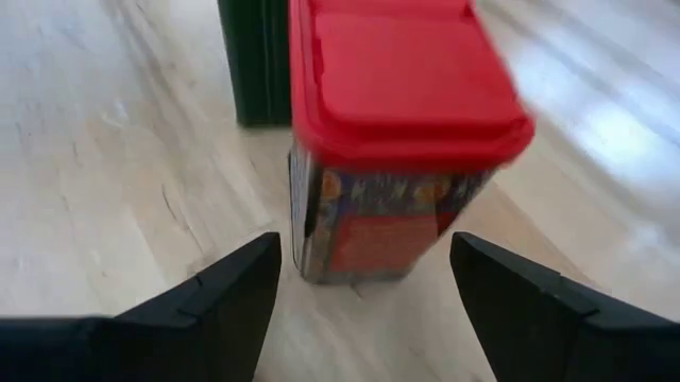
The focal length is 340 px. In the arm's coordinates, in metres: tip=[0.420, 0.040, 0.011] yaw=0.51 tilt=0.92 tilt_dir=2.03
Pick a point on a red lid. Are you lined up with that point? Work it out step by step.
Red lid: pixel (407, 106)
Where the gripper would land if lowered vertically: (371, 247)
Gap right in the picture ≈ -0.002 m
Gap up in the picture ≈ 0.002 m
Picture right, in the arm's axes = (cos(yaw), sin(yaw)) = (cos(0.51), sin(0.51)) = (0.873, 0.488)
Picture up, in the arm's axes = (-sin(yaw), cos(yaw)) = (-0.488, 0.873)
Move = gap right * picture right + gap up * picture up = -0.002 * (0.873, 0.488) + 0.002 * (-0.488, 0.873) = (-0.003, 0.001) m
New position = tip + move = (0.420, 0.040) + (-0.003, 0.001) = (0.417, 0.041) m
Length of the move = sqrt((-0.003)^2 + 0.001^2) = 0.003 m
Lined up (within 0.02 m)? 0.003 < 0.02, so yes
